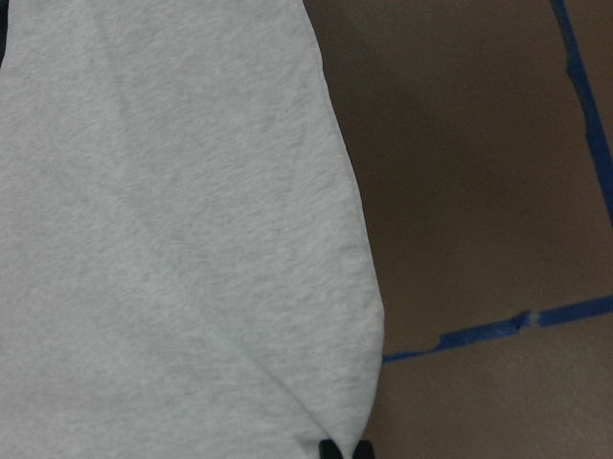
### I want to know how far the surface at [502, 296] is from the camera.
around 10.9 inches

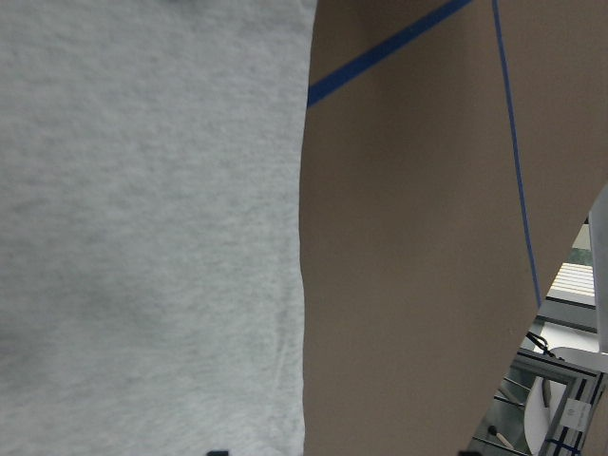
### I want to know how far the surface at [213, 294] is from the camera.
around 8.6 inches

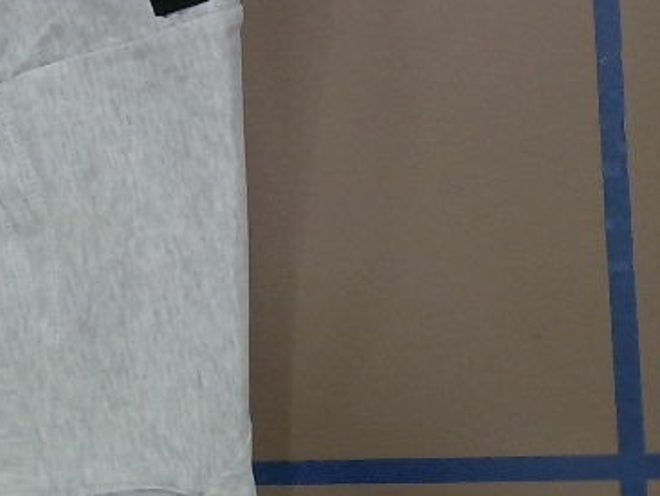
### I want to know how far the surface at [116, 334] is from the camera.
around 13.5 inches

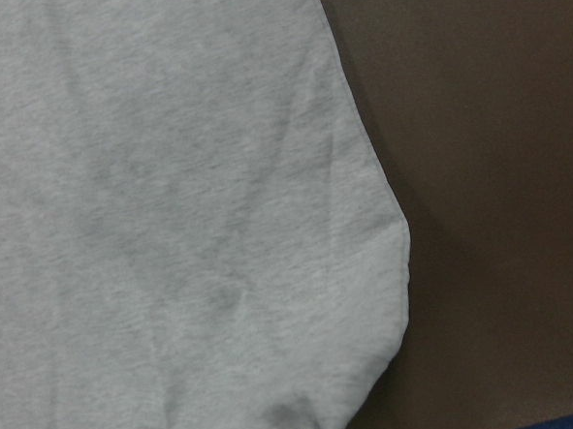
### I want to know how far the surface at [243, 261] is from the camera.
around 9.1 inches

